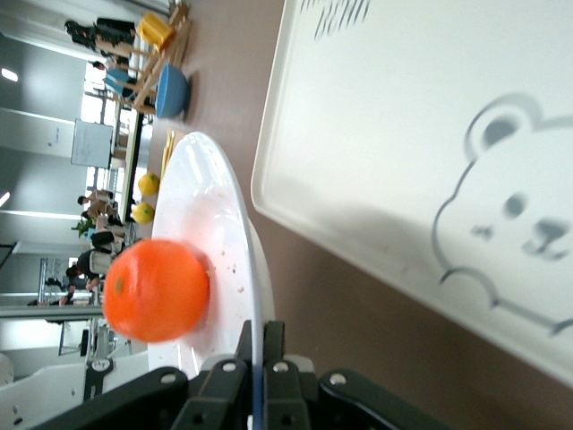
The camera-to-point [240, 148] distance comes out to 48.1 centimetres.
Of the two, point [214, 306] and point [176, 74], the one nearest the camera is point [214, 306].
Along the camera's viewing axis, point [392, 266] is 21.9 centimetres out.
